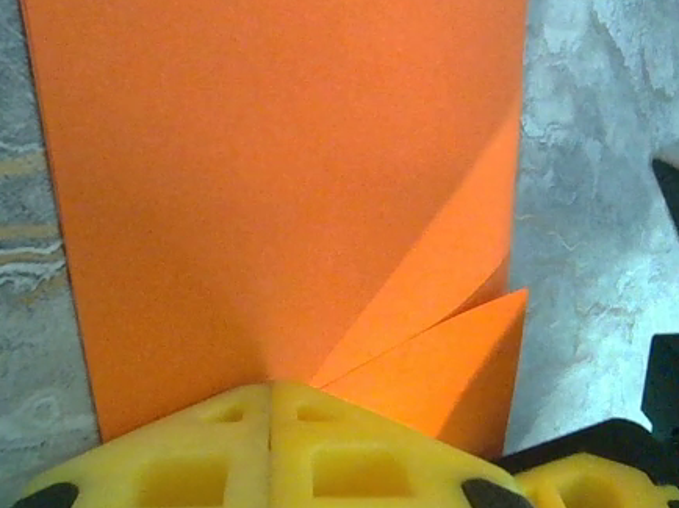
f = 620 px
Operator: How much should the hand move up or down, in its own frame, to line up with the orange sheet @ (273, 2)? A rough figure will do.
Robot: Up: 2 inches
